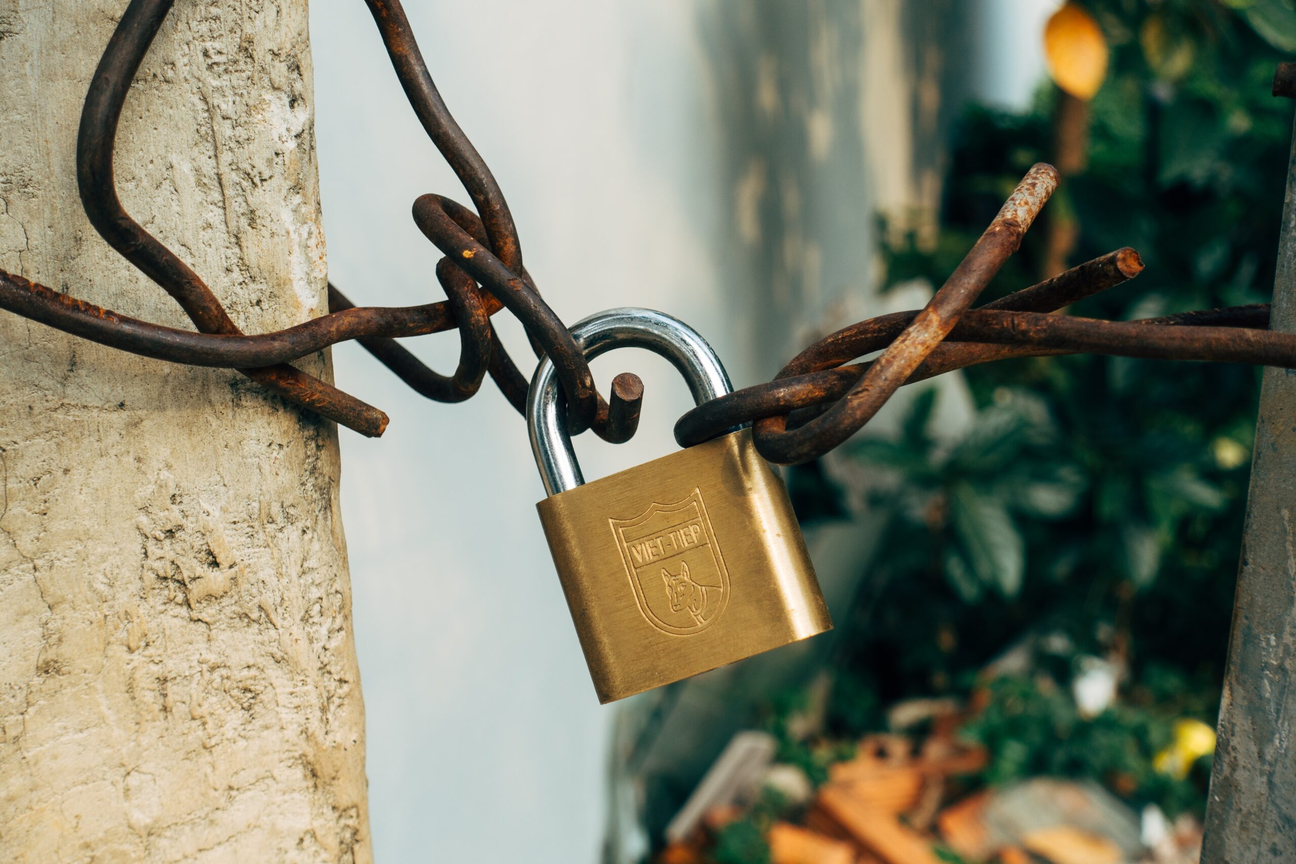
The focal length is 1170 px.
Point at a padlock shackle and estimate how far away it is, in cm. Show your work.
Location: (599, 343)
Edges: (531, 439), (692, 328)
Span in pixels = √((692 - 531)² + (439 - 328)²) = 196 px
Real span ≈ 4.1 cm
Depth = focal length × real span / span in pixels = 1170 × 4.1 / 196 = 24.5 cm
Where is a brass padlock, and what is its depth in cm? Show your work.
Location: (670, 534)
Edges: (593, 316), (717, 666)
Span in pixels = √((717 - 593)² + (666 - 316)²) = 371 px
Real span ≈ 7.8 cm
Depth = focal length × real span / span in pixels = 1170 × 7.8 / 371 = 24.6 cm
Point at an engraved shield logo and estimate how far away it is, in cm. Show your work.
Location: (674, 565)
Edges: (655, 503), (695, 632)
Span in pixels = √((695 - 655)² + (632 - 503)²) = 135 px
Real span ≈ 2.9 cm
Depth = focal length × real span / span in pixels = 1170 × 2.9 / 135 = 25.1 cm
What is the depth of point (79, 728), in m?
0.223
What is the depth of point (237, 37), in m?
0.223
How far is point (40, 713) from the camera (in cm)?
22.0
